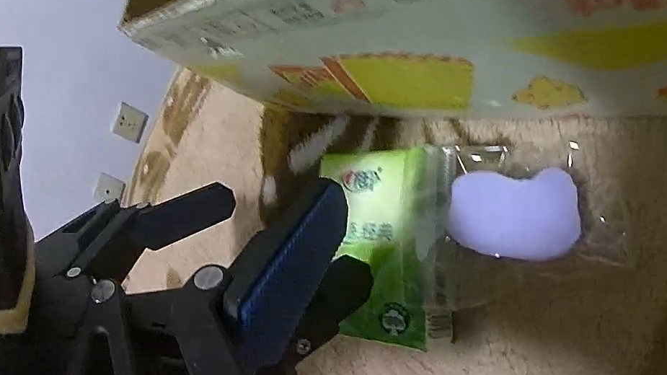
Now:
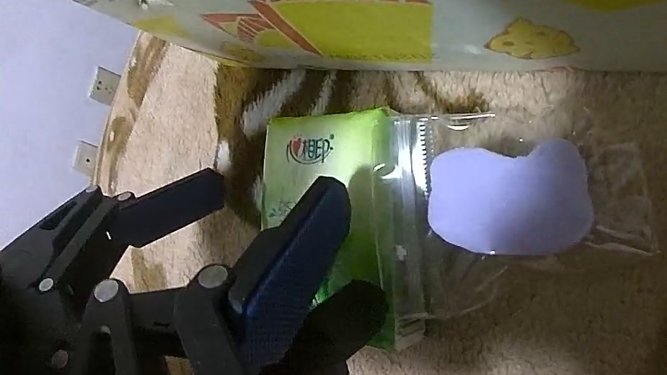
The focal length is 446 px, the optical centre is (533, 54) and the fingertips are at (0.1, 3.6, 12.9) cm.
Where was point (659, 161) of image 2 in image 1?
[652, 189]
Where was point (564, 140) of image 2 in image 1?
[560, 169]
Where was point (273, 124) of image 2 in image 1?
[326, 160]
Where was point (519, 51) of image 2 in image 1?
[539, 102]
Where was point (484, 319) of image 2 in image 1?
[508, 324]
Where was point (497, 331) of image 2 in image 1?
[519, 334]
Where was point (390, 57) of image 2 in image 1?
[431, 105]
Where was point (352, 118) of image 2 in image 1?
[396, 154]
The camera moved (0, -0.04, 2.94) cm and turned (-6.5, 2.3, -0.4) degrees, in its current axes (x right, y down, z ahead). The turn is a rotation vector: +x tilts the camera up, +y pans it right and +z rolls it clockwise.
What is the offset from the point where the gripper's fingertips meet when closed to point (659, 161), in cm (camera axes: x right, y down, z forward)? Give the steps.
In image 1: (652, 189)
Lens distortion: too large to triangulate
Depth by eye ~ 11.7 cm
Right of the camera ~ 3.5 cm
Down from the camera ~ 3.0 cm
From the fingertips = (right, down, depth) - fingertips = (3.5, 3.0, 11.7) - (0.1, 3.6, 12.9) = (3.4, -0.6, -1.2) cm
Between the fingers? maybe
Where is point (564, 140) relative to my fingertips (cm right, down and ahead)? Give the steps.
In image 1: (560, 169)
Lens distortion: too large to triangulate
Depth by eye ~ 11.7 cm
Right of the camera = (x - centre x) * depth / focal length = (564 - 533) * 11.7 / 446 = 0.8 cm
Down from the camera = (y - centre y) * depth / focal length = (140 - 54) * 11.7 / 446 = 2.3 cm
From the fingertips = (right, down, depth) - fingertips = (0.8, 2.3, 11.7) - (0.1, 3.6, 12.9) = (0.7, -1.3, -1.2) cm
Between the fingers? maybe
